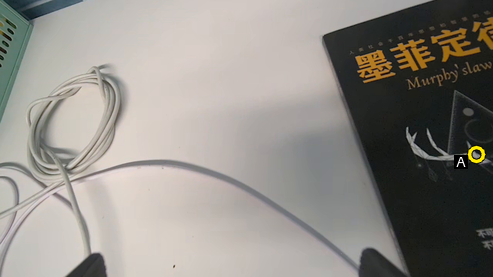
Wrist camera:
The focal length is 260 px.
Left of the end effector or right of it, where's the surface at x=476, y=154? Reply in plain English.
Right, that's it.

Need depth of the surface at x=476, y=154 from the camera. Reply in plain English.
I'd say 18.0 cm.

